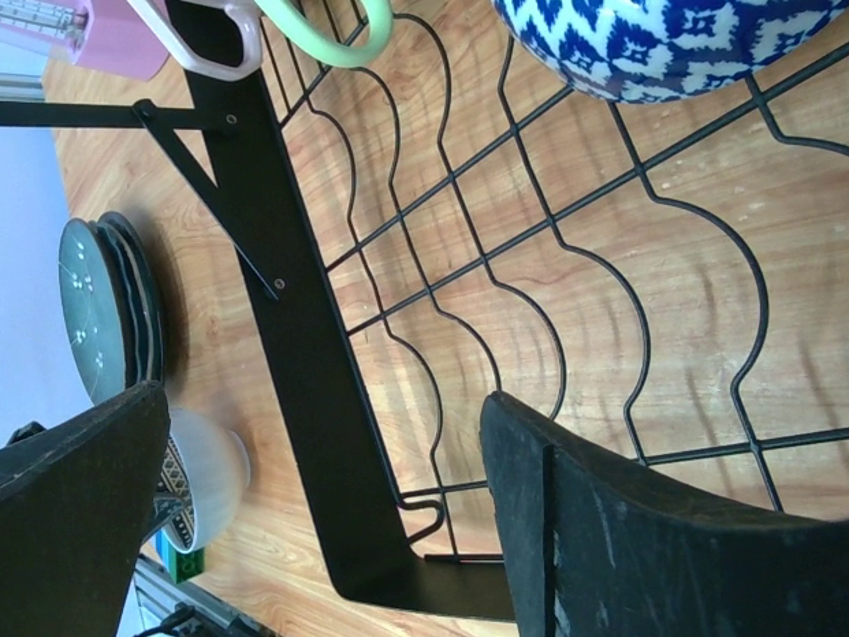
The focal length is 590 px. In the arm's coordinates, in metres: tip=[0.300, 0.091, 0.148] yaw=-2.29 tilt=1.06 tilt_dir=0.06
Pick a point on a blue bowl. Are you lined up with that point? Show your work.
Blue bowl: pixel (639, 51)
Spot straight below the gripper: (599, 325)
Offset right in the image ≈ 0.035 m
Offset up in the image ≈ 0.086 m
Image right, in the arm's axes = (cos(yaw), sin(yaw)) = (cos(-2.29), sin(-2.29)) = (-0.659, -0.752)
Image up, in the arm's axes = (-sin(yaw), cos(yaw)) = (0.752, -0.659)
Move = offset right · image right + offset up · image up = 0.035 · (-0.659, -0.752) + 0.086 · (0.752, -0.659) = (0.042, -0.083) m
Target = tip + move = (0.300, 0.091) + (0.042, -0.083) = (0.342, 0.008) m
Length of the move = √(0.042² + (-0.083)²) = 0.093 m
Lined up (within 0.02 m)? 0.093 ≥ 0.02, so no
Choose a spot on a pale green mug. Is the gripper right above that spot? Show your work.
Pale green mug: pixel (341, 55)
Spot straight below the gripper: (599, 325)
Offset right in the image ≈ -0.072 m
Offset up in the image ≈ 0.103 m
Image right, in the arm's axes = (cos(yaw), sin(yaw)) = (cos(-2.29), sin(-2.29)) = (-0.659, -0.752)
Image up, in the arm's axes = (-sin(yaw), cos(yaw)) = (0.752, -0.659)
Move = offset right · image right + offset up · image up = -0.072 · (-0.659, -0.752) + 0.103 · (0.752, -0.659) = (0.125, -0.014) m
Target = tip + move = (0.300, 0.091) + (0.125, -0.014) = (0.425, 0.077) m
Length of the move = √(0.125² + (-0.014)²) = 0.126 m
Lined up (within 0.02 m)? 0.126 ≥ 0.02, so no
